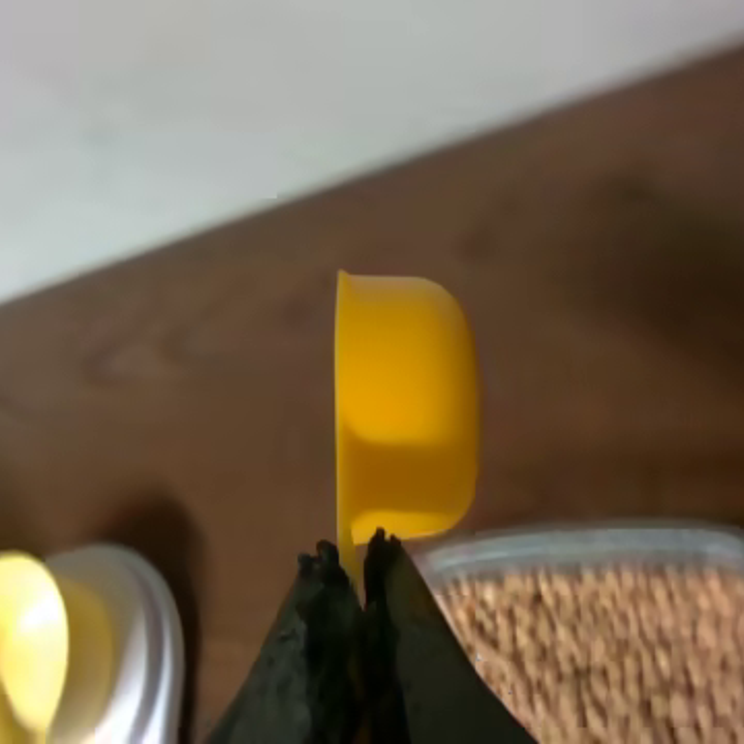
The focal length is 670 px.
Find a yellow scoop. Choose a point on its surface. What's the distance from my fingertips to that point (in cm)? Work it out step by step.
Where the fingertips would meet: pixel (335, 614), depth ≈ 9.5 cm
Yellow scoop: pixel (406, 358), depth ≈ 10.6 cm
Forward = object depth - fingertip depth = 10.6 - 9.5 = 1.1 cm
Right of the fingertips ≈ 1.1 cm
Down from the fingertips ≈ -3.6 cm
Straight-line distance = √(forward² + right² + down²) = √(1.1² + 1.1² + (-3.6)²) = 3.9 cm
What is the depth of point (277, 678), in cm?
6.8
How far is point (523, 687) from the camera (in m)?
0.258
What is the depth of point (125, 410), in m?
0.514
